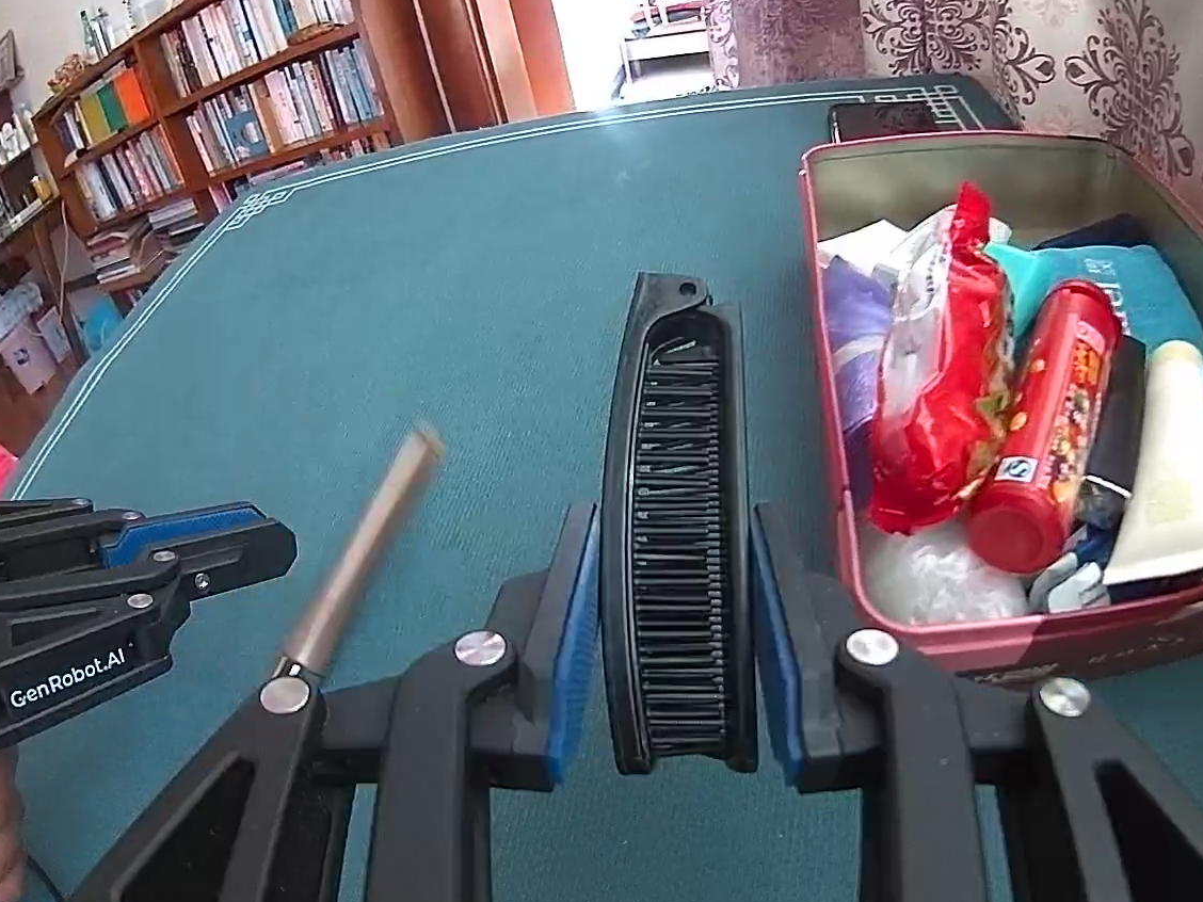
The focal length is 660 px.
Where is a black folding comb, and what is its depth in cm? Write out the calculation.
Pixel: (677, 536)
Edges: (600, 526), (748, 521)
Span in the image = √((748 - 600)² + (526 - 521)²) = 148 px
True span ≈ 2.6 cm
Distance from the camera = focal length × true span / span in the image = 660 × 2.6 / 148 = 11.6 cm
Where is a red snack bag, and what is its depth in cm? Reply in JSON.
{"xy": [936, 376], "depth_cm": 14.2}
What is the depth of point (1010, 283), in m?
0.18
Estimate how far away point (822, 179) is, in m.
0.31
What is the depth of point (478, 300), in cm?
36.4
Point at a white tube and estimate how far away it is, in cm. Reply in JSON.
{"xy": [1171, 472], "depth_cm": 14.0}
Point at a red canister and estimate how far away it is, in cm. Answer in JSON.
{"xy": [1054, 430], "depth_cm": 14.5}
